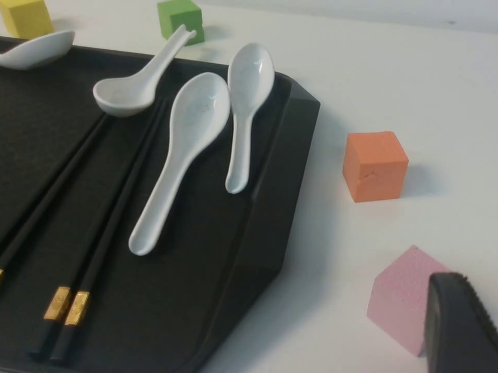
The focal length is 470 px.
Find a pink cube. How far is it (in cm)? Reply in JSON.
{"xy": [404, 301], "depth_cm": 23.2}
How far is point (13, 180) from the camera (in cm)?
33.6
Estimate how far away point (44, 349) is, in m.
0.239
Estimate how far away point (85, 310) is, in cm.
26.0
